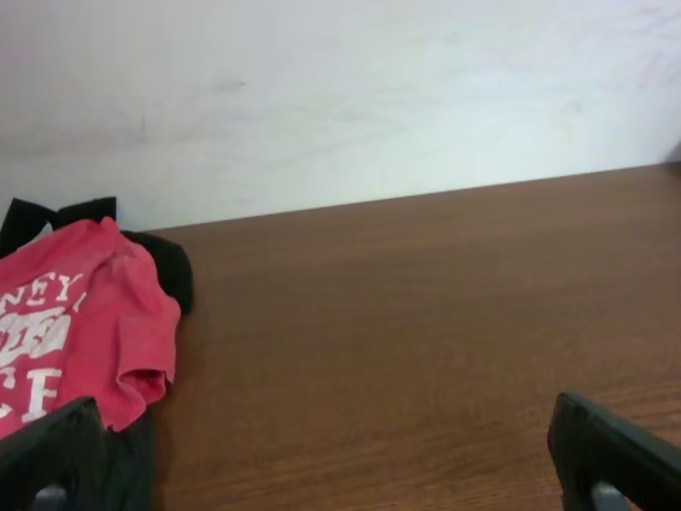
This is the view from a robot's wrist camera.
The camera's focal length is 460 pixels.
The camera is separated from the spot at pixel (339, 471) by 11 inches.
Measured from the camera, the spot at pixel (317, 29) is 21 inches away.
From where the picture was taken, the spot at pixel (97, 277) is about 17 inches away.
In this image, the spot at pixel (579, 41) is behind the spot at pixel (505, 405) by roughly 10 inches.
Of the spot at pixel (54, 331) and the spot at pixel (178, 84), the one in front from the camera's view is the spot at pixel (54, 331).
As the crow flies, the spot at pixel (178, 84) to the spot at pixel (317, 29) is 7 inches.
